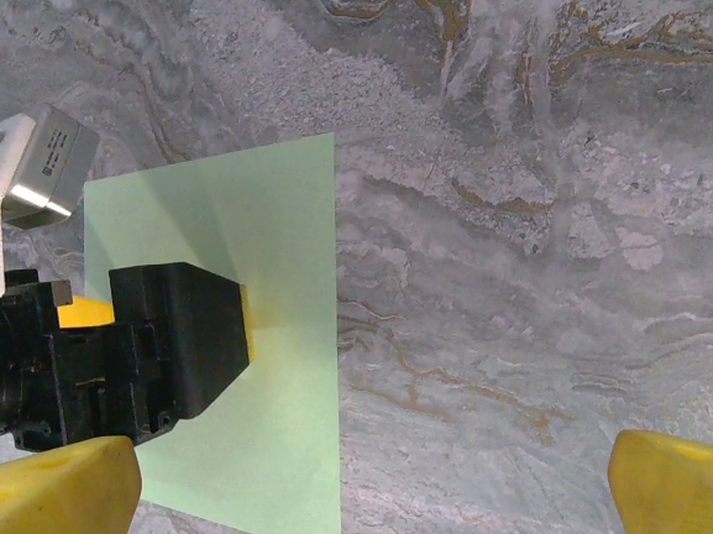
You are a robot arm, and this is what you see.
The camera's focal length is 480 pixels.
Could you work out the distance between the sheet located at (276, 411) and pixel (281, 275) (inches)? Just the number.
2.6
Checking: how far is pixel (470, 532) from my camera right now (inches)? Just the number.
7.4
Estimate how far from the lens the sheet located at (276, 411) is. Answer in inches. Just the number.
9.4
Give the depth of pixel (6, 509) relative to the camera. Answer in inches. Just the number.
2.6
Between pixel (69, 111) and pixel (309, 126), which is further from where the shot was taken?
pixel (69, 111)
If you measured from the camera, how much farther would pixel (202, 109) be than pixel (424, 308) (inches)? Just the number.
2.7
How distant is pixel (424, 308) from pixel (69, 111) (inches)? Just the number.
11.3
